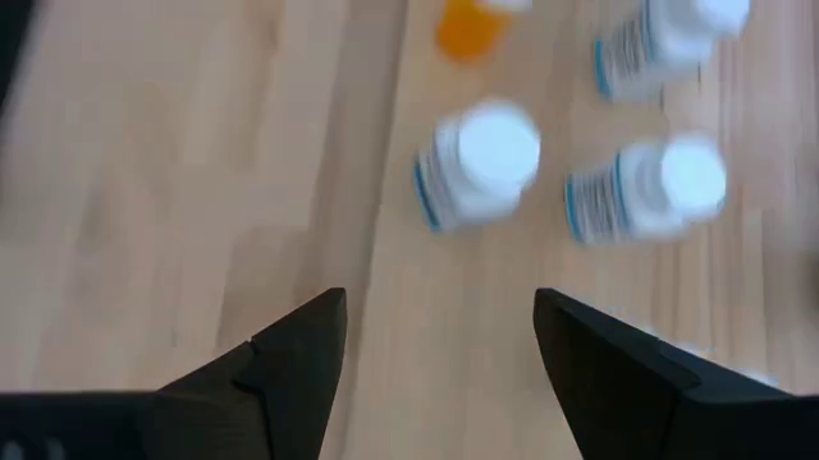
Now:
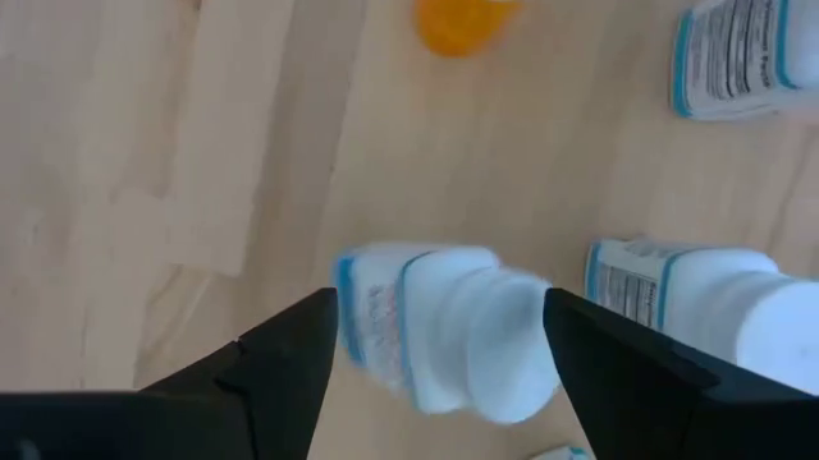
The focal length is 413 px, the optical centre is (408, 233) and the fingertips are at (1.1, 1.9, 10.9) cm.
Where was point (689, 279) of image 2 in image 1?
[627, 166]
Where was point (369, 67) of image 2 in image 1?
[409, 71]
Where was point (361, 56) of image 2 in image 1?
[403, 65]
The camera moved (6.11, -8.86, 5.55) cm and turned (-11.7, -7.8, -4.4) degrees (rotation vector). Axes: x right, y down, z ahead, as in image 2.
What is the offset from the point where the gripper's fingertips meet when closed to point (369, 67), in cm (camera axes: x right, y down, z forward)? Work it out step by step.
Match in image 1: (409, 71)
Lens distortion: small
With the camera's turn undone = (409, 71) rotated by (11.7, 7.8, 4.4) degrees = (487, -36)
Disparity in x = 487 - 369 = 118 px
Pixels from centre = 487 - 408 = 79 px
Depth = (focal length * move right - pixels from centre * move ahead) / disparity = (413 * 6.11 - 79 * 5.55) / 118 = (2523.43 - 438.45) / 118 = 2084.98 / 118 = 17.7 cm
Right of the camera = (x - centre x) * depth / focal length = (369 - 408) * 17.7 / 413 = -1.7 cm
Down from the camera = (y - centre y) * depth / focal length = (67 - 233) * 17.7 / 413 = -7.1 cm
Offset = (right, down, depth) - fingertips = (-1.7, -7.1, 17.7) - (1.1, 1.9, 10.9) = (-2.8, -9.0, 6.8) cm
Would closing now pinch that exact spot? no
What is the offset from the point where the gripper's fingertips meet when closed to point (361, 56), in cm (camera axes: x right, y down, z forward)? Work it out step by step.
Match in image 1: (403, 65)
Lens distortion: small
With the camera's turn undone = (403, 65) rotated by (11.7, 7.8, 4.4) degrees = (480, -44)
Disparity in x = 480 - 361 = 119 px
Pixels from centre = 480 - 408 = 72 px
Depth = (focal length * move right - pixels from centre * move ahead) / disparity = (413 * 6.11 - 72 * 5.55) / 119 = (2523.43 - 399.6) / 119 = 2123.83 / 119 = 17.8 cm
Right of the camera = (x - centre x) * depth / focal length = (361 - 408) * 17.8 / 413 = -2.0 cm
Down from the camera = (y - centre y) * depth / focal length = (56 - 233) * 17.8 / 413 = -7.6 cm
Offset = (right, down, depth) - fingertips = (-2.0, -7.6, 17.8) - (1.1, 1.9, 10.9) = (-3.1, -9.5, 6.9) cm
Would closing now pinch that exact spot? no
